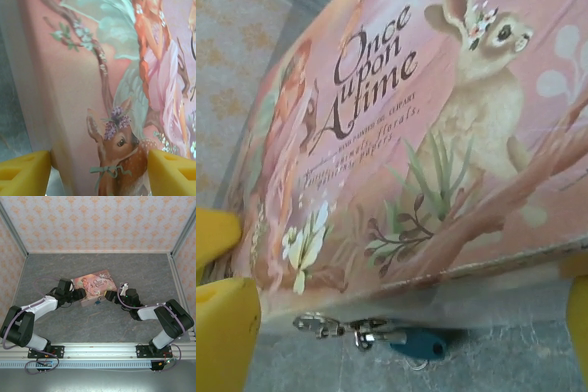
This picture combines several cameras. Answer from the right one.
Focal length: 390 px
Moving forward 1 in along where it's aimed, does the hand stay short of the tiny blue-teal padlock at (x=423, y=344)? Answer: yes
